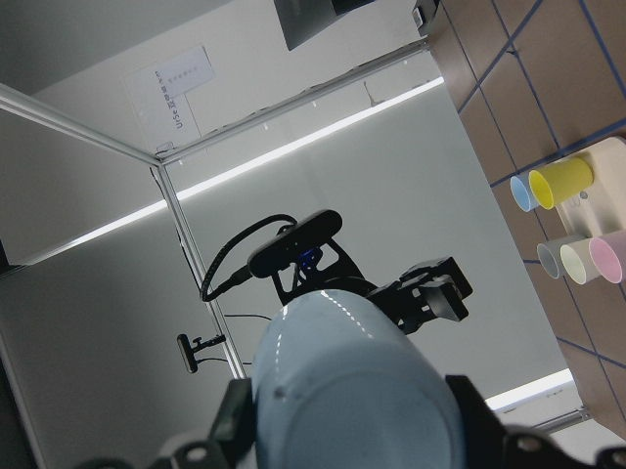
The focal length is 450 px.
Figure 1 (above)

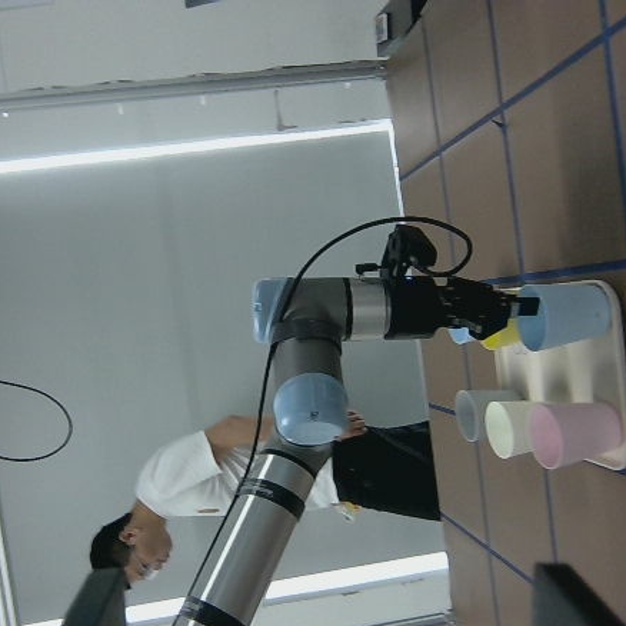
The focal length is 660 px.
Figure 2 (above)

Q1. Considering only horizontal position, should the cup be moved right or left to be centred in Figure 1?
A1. left

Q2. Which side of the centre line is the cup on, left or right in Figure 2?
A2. right

